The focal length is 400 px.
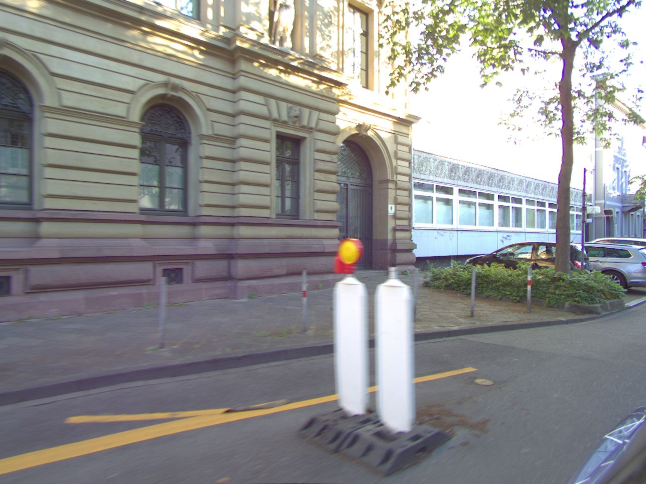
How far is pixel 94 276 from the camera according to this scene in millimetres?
7299

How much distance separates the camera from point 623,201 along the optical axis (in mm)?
35935

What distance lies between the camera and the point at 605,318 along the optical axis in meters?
8.57

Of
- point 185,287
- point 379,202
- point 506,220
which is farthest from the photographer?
point 506,220

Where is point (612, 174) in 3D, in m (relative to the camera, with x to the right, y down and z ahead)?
(23.81, -5.36, 34.79)

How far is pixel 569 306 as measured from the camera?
363 inches

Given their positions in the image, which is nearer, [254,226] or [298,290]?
[254,226]

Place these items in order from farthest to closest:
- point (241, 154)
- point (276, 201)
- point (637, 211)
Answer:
1. point (637, 211)
2. point (276, 201)
3. point (241, 154)

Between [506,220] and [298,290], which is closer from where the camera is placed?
[298,290]

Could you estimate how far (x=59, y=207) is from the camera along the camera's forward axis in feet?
23.2

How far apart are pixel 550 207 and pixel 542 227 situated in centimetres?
162

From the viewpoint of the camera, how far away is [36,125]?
23.3 ft

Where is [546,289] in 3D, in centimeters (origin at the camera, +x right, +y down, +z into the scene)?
(518, 107, 971)

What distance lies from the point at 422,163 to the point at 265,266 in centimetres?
939

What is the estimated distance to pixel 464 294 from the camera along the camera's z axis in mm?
10621

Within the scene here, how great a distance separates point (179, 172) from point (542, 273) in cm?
917

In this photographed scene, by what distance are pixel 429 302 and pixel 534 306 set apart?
2251 millimetres

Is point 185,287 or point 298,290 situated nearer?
point 185,287

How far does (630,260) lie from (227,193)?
12.1 meters

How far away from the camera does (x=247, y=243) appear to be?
9317mm

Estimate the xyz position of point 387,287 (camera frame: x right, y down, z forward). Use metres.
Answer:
(1.76, 1.20, 11.16)

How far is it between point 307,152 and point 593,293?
293 inches

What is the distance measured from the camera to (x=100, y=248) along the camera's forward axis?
7.35m
